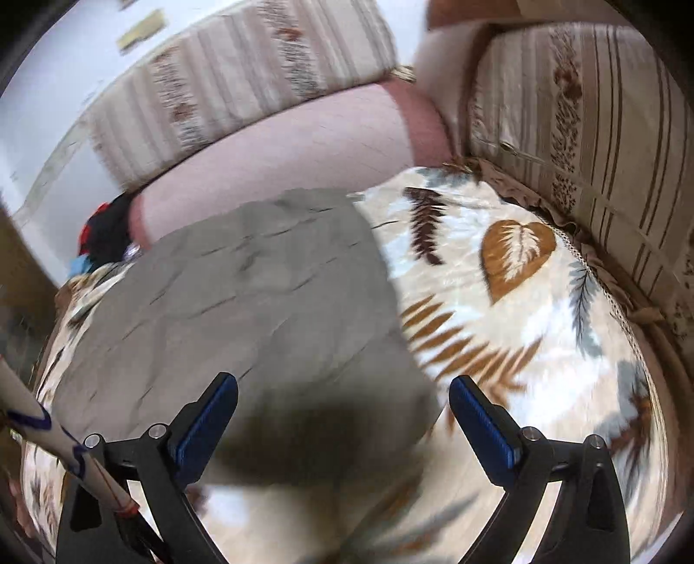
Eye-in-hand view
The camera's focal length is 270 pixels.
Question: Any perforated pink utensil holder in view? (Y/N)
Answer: N

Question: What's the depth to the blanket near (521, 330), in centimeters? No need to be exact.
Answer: approximately 22 cm

